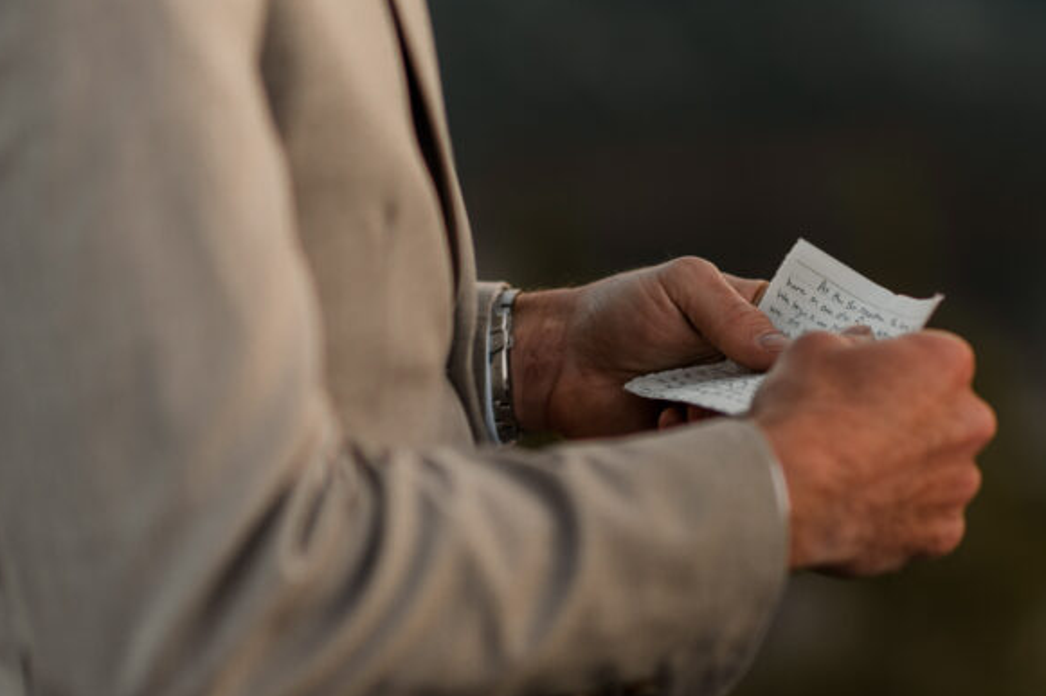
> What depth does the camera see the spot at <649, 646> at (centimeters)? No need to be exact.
It's about 94 centimeters away.
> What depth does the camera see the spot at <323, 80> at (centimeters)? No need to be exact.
It's about 92 centimeters away.
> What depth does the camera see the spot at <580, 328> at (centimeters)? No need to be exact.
It's about 120 centimeters away.
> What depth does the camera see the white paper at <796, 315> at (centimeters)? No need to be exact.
It's about 112 centimeters away.
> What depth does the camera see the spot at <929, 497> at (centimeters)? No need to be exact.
It's about 100 centimeters away.
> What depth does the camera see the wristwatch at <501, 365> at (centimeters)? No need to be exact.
It's about 120 centimeters away.
